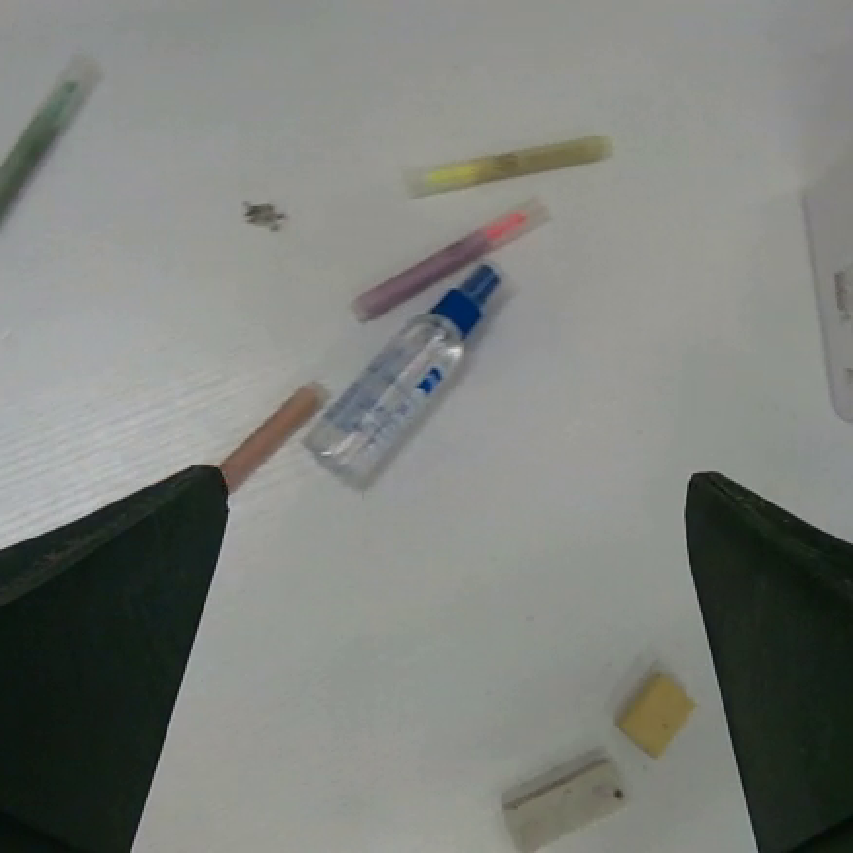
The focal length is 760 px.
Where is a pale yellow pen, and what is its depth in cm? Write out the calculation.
Pixel: (507, 164)
Edges: (407, 186), (609, 145)
Size in pixels = sqrt((609 - 407)^2 + (186 - 145)^2) = 206 px
Real size ≈ 11.8 cm
Depth = focal length * real size / size in pixels = 760 * 11.8 / 206 = 43.5 cm
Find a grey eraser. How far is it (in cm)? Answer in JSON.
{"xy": [559, 801], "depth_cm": 34.4}
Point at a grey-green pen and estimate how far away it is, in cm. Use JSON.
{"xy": [22, 156], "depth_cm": 37.9}
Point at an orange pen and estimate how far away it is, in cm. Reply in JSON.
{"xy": [275, 433], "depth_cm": 36.6}
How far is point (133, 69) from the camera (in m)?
0.400
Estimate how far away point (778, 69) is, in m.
0.466
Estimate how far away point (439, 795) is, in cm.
34.4
